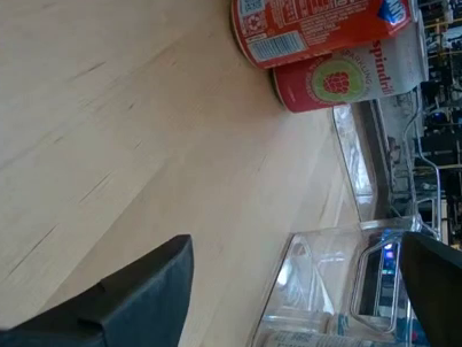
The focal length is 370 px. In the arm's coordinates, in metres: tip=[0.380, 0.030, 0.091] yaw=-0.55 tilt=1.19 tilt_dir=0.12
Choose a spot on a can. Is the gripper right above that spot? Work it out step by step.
Can: at (297, 20)
Where the gripper would land: (78, 259)
Gap right in the picture ≈ 0.098 m
Gap up in the picture ≈ 0.161 m
Picture right, in the arm's axes = (cos(yaw), sin(yaw)) = (cos(-0.55), sin(-0.55)) = (0.853, -0.523)
Picture up, in the arm's axes = (-sin(yaw), cos(yaw)) = (0.523, 0.853)
Move = gap right × picture right + gap up × picture up = 0.098 × (0.853, -0.523) + 0.161 × (0.523, 0.853) = (0.168, 0.086) m
Goal = tip + move = (0.380, 0.030) + (0.168, 0.086) = (0.548, 0.116) m
Length of the move = √(0.168² + 0.086²) = 0.189 m
Lined up (within 0.02 m)? 0.189 ≥ 0.02, so no
